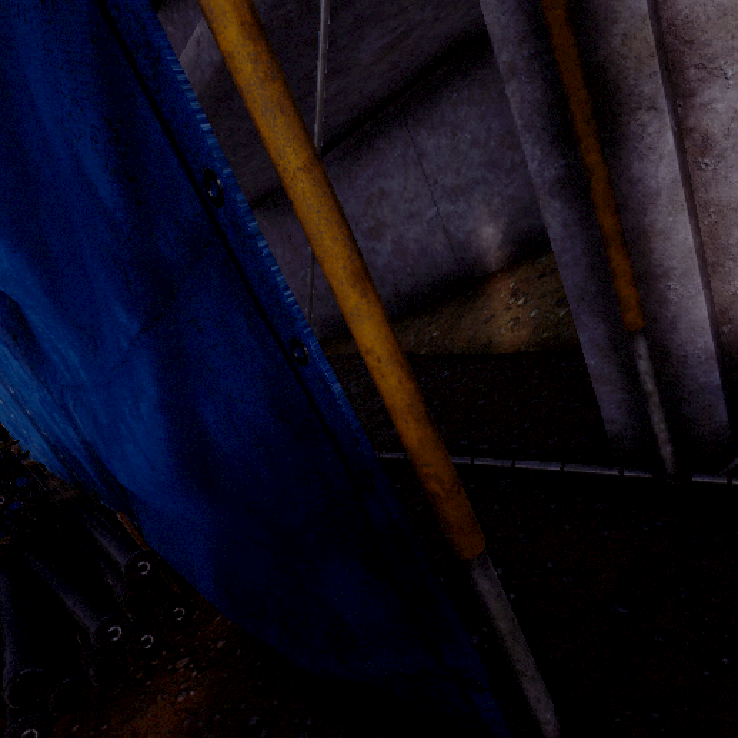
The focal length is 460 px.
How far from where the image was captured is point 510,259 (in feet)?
23.5

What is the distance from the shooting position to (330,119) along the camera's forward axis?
261 inches

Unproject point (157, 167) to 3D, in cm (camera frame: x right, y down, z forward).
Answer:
(-48, -45, 109)

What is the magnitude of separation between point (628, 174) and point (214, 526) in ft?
8.53

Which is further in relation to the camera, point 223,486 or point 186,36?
point 186,36

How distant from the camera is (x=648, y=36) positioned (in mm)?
1797

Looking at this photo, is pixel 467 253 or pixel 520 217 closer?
pixel 520 217

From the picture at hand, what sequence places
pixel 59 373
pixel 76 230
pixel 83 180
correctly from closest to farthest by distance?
1. pixel 83 180
2. pixel 76 230
3. pixel 59 373

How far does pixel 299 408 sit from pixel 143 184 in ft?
2.16

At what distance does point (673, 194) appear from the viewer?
1.95 metres

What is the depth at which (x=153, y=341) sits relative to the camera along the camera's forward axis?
1.49 meters

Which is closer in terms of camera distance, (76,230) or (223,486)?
(76,230)

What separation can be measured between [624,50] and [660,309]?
1090 millimetres

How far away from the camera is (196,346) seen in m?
1.42

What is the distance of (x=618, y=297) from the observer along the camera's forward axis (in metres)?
2.09

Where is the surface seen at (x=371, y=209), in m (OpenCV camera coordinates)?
(0.07, -2.87, 8.54)

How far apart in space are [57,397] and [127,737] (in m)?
2.12

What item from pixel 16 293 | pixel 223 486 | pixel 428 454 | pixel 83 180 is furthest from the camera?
pixel 16 293

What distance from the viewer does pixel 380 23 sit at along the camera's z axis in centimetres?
444

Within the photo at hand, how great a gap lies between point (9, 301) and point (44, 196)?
2.39 m

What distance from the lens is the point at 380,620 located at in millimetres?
1369

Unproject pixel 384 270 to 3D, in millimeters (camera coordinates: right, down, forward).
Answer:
(320, -1880, 9032)

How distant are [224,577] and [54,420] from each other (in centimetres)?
389
